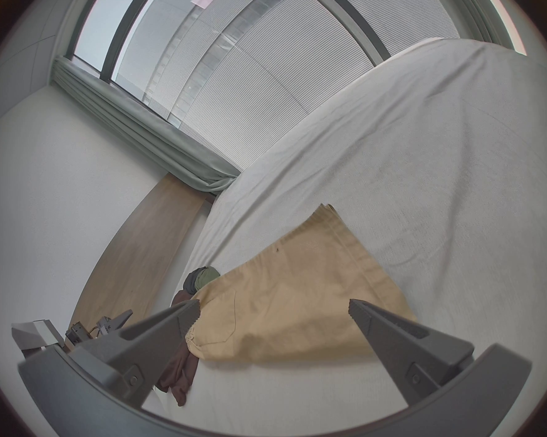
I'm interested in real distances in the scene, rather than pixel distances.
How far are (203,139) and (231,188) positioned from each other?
504 mm

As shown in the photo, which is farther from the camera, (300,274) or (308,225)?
(308,225)

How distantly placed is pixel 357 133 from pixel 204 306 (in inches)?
24.14

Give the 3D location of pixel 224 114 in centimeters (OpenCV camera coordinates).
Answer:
(-36.0, -76.0, 102.5)

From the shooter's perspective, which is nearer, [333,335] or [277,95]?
[333,335]

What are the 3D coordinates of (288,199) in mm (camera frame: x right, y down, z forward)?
(41, -54, 441)

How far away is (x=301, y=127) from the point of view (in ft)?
2.66

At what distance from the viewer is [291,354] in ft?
0.53

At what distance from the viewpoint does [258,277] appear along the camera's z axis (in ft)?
1.05

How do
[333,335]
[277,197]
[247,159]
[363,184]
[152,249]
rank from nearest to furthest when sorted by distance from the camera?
[333,335], [363,184], [277,197], [152,249], [247,159]

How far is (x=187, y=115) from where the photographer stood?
1.03 meters

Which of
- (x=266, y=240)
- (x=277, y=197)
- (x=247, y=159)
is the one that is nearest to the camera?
(x=266, y=240)

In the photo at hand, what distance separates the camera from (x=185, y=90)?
893 millimetres

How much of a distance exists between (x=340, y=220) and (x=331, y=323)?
16.3 centimetres

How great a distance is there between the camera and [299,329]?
16.5cm

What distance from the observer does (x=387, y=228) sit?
19.4 centimetres

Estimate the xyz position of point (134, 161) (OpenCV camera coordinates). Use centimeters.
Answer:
(-113.1, -46.7, 100.9)

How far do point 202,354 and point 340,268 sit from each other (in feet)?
1.11

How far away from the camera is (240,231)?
559 millimetres

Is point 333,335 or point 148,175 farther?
point 148,175

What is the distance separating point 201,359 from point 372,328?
465 mm

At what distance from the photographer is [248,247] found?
455 millimetres

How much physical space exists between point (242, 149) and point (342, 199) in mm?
1117
